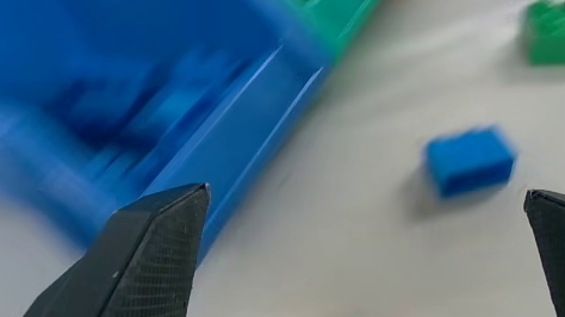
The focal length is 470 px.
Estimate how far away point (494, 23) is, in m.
0.28
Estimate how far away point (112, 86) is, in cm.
24.7
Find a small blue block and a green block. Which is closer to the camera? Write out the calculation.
Small blue block: pixel (473, 160), depth ~ 18.8 cm
Green block: pixel (562, 31), depth ~ 23.8 cm
Comparison: 18.8 < 23.8
Closer: small blue block
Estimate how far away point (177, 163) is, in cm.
16.1
